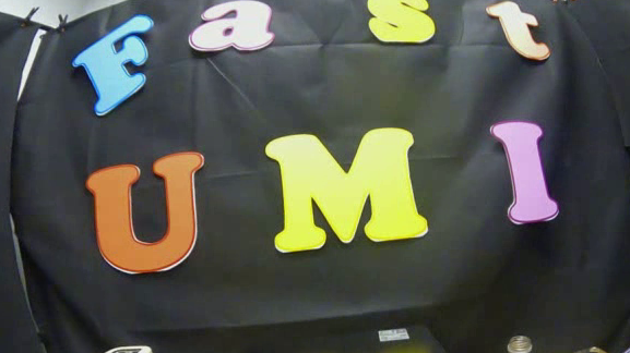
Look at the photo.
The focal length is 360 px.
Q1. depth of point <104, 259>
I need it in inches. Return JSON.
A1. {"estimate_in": 27.5}

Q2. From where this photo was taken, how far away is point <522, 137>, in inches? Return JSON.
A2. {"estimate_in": 29.3}

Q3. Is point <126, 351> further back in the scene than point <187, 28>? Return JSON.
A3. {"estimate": false}

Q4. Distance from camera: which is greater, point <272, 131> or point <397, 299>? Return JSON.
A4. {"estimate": "point <272, 131>"}

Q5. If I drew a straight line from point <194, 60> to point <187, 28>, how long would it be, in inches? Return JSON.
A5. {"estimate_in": 5.6}

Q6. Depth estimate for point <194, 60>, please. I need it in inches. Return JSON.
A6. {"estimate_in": 32.6}

